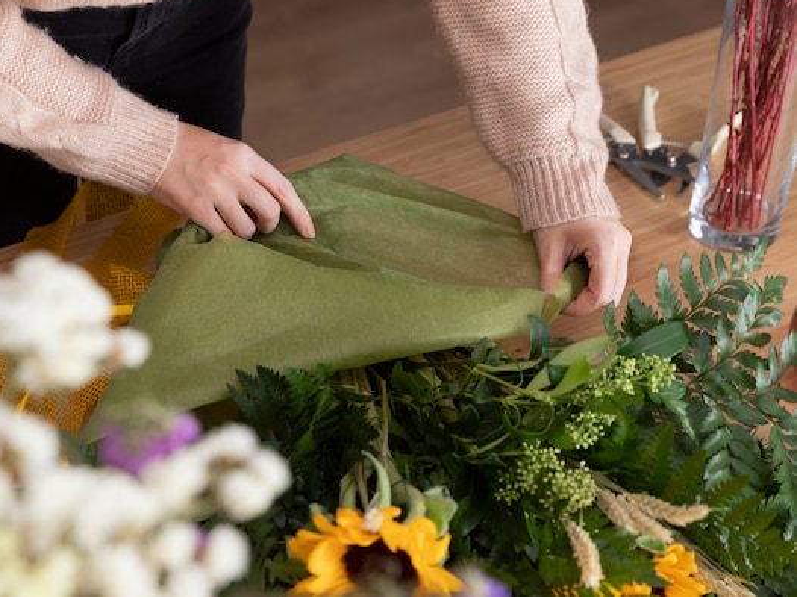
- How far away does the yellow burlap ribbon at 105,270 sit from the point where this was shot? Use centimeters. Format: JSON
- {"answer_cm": 171.6}
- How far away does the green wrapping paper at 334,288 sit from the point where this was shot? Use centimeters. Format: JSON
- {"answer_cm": 152.3}
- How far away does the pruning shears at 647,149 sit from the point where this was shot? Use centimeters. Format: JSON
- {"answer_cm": 196.3}
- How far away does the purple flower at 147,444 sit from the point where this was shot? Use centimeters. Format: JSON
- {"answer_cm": 91.4}
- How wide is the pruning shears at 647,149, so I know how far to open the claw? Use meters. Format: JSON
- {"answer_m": 0.057}
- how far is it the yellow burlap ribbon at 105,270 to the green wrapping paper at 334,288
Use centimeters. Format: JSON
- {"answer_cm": 29.6}
